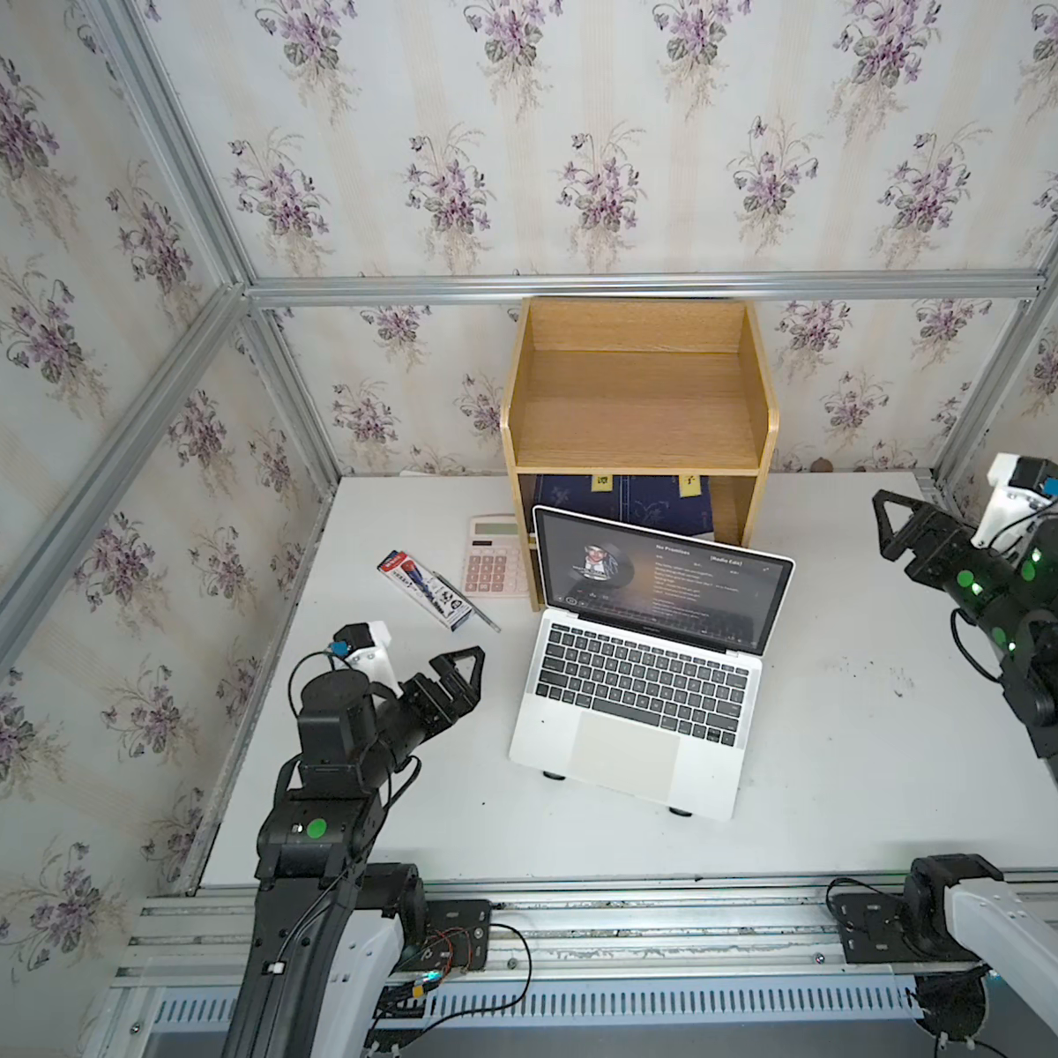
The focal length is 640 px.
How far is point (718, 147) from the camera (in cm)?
85.2
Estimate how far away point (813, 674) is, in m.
0.964
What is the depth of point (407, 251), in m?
0.944
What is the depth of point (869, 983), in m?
0.723
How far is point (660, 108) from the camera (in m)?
0.819
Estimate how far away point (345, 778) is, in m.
0.553
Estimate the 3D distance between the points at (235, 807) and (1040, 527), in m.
0.977
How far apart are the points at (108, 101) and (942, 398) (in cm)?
126.3
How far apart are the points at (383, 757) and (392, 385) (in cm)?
72.3
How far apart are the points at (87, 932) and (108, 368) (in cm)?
61.6
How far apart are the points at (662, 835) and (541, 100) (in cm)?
94.1
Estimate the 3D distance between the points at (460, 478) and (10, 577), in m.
0.714
